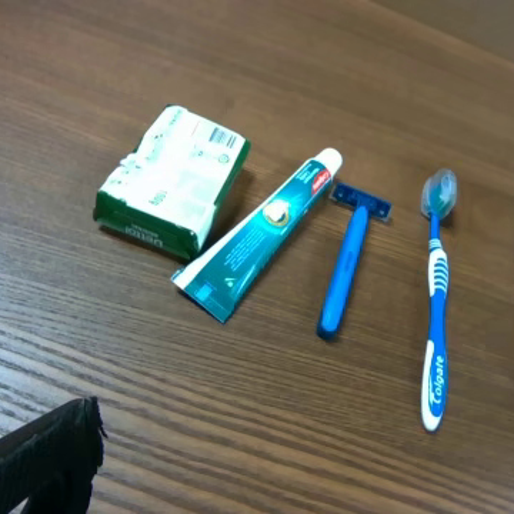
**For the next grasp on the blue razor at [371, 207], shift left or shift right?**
I'd say right.

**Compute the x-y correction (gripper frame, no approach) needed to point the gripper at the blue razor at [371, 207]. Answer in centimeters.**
Go 3.0cm to the right and 3.4cm down.

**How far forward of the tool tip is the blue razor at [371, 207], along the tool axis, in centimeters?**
Approximately 22.4cm.

